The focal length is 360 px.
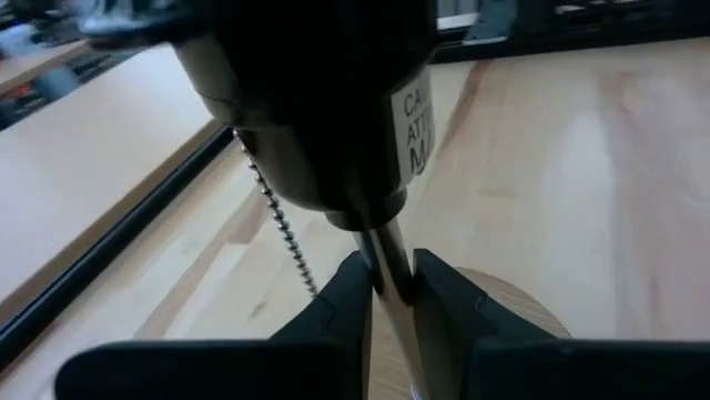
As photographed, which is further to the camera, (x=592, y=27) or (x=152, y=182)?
(x=152, y=182)

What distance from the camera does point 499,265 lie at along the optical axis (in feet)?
0.759

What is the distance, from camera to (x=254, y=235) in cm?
32.7

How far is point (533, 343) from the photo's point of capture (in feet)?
0.146

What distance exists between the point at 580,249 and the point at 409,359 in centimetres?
17.2

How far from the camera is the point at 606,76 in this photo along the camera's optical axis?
345mm

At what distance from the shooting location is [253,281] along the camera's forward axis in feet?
0.933

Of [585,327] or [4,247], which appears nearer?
[585,327]

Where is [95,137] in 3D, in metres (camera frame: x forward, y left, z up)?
(0.658, 0.486, 0.121)

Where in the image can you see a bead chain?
(281, 221)

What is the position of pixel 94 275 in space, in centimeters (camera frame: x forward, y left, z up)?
(35.1, 26.0, -7.1)

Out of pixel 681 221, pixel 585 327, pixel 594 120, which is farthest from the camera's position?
pixel 594 120

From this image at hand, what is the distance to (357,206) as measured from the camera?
69mm

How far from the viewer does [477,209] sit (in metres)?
0.271

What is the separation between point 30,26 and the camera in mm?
1819

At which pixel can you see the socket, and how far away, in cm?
(323, 101), 5.4 cm

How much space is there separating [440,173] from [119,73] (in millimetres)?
1085

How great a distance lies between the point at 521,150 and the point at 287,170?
0.935 feet

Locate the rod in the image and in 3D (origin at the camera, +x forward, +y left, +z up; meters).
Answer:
[388,250], at (0.083, -0.007, -0.011)

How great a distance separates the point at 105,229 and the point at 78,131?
426mm
